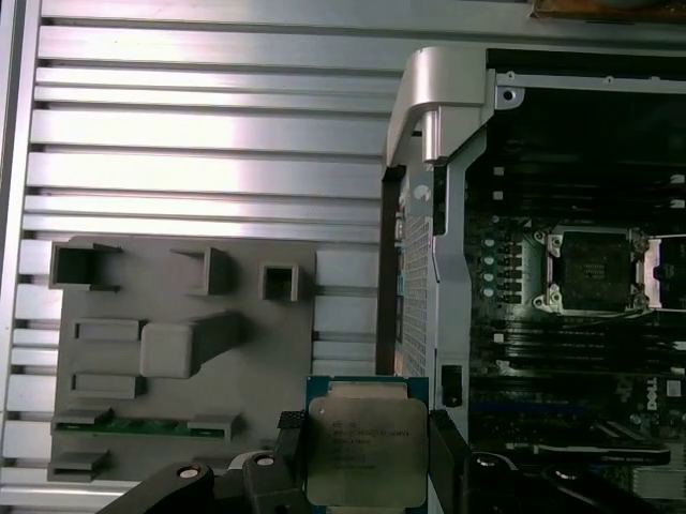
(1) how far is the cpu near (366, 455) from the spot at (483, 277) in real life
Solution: 9.2 in
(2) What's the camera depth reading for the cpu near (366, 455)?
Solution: 5.9 in
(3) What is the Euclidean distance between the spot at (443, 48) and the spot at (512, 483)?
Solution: 7.6 in
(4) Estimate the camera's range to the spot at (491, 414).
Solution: 12.8 in
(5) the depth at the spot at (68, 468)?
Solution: 13.3 in
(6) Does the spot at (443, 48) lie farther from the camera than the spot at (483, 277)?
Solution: nope
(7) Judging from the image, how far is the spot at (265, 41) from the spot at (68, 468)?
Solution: 15.8 in
